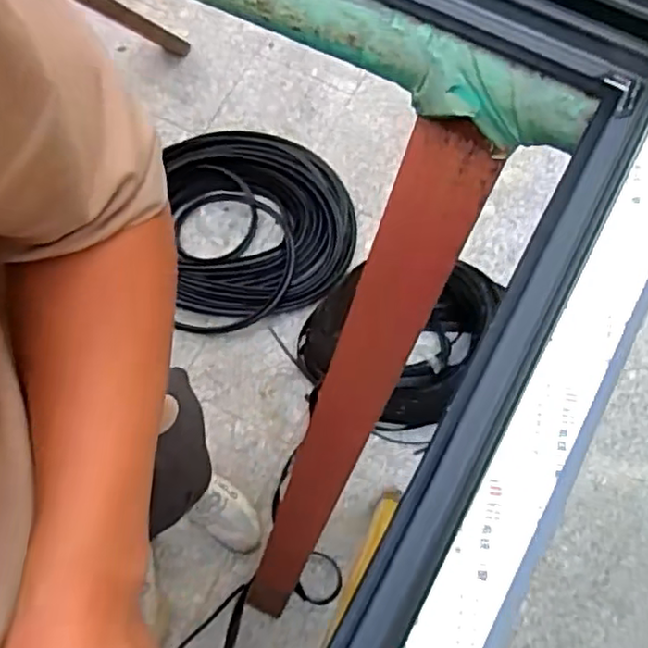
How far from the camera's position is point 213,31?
5.917 ft

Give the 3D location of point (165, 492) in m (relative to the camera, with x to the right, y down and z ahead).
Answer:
(-0.207, 0.219, 0.830)

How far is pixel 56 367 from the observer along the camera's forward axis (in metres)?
0.332

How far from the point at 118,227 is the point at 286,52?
5.287ft

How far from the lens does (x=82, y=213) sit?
291mm

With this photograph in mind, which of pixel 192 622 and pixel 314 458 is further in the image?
pixel 192 622

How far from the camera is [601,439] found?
57.69 inches

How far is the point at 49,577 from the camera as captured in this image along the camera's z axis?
32.1 centimetres

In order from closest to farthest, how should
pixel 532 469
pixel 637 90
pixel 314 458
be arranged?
pixel 532 469
pixel 637 90
pixel 314 458

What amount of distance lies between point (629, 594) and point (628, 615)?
0.138 ft

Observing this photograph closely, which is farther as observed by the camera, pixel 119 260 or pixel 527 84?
pixel 527 84

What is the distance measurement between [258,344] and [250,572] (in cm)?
51.9

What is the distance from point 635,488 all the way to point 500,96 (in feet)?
4.099

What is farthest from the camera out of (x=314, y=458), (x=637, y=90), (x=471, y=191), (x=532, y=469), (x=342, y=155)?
(x=342, y=155)

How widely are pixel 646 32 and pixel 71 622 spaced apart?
499 mm

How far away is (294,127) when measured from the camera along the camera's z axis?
5.642 feet

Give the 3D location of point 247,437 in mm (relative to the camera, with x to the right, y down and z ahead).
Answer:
(-180, 268, 1507)

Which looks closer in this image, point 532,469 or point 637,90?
point 532,469

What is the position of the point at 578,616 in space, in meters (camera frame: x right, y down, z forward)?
(0.552, 0.634, 1.384)

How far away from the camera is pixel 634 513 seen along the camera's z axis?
143.4 cm

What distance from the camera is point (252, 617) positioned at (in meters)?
1.421

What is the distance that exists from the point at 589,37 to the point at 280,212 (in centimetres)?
119.5

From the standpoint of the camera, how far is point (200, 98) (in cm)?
175.9
